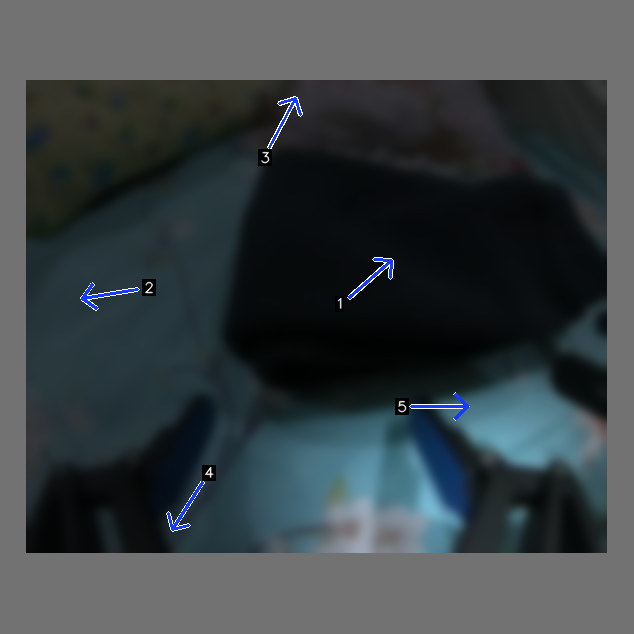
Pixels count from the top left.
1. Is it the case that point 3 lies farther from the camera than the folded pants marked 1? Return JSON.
{"value": true}
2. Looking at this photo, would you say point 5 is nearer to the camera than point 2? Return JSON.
{"value": true}
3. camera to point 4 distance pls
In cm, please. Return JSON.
{"value_cm": 8.6}
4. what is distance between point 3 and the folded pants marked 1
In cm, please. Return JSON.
{"value_cm": 39.5}
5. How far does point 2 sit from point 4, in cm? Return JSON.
{"value_cm": 18.0}
